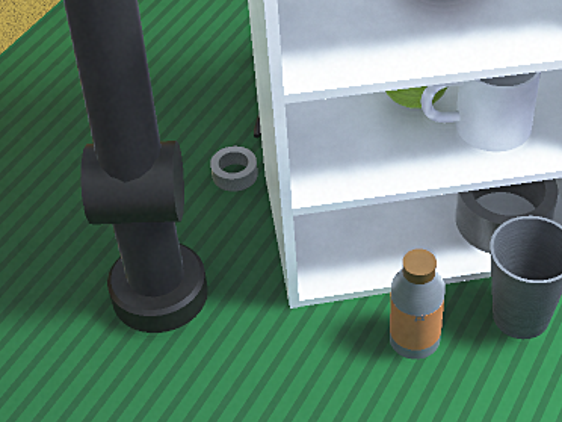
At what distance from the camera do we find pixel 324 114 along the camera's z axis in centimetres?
103.8

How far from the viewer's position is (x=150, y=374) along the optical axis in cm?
102.5

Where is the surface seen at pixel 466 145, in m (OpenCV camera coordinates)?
(0.171, -0.061, 1.000)

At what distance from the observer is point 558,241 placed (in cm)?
99.0

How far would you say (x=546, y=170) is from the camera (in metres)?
0.974

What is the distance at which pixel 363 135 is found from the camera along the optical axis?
1016 millimetres

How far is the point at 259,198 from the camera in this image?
1165 millimetres

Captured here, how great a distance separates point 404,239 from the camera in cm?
110.3

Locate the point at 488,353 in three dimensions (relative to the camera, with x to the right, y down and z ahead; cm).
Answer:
(19.6, 13.5, 101.6)

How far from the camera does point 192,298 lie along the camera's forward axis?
1041mm

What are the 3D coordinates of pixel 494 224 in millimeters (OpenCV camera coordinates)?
(209, 13, 1050)

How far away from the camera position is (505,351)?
3.333 feet
